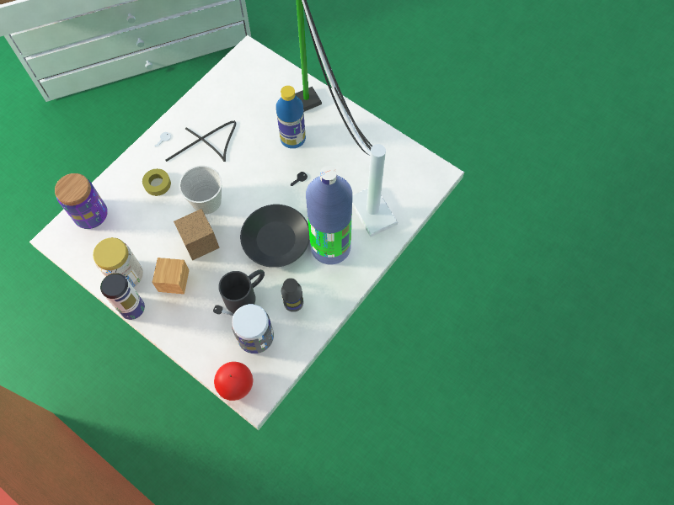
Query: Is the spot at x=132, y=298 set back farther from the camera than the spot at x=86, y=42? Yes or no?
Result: No.
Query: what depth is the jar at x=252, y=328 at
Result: 1.33 m.
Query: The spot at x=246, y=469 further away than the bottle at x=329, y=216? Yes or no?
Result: Yes.
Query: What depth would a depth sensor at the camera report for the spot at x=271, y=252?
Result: 1.50 m.
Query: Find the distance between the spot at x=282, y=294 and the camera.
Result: 1.39 m.
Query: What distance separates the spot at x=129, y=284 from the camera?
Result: 1.35 m.
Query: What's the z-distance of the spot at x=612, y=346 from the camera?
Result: 2.18 m.
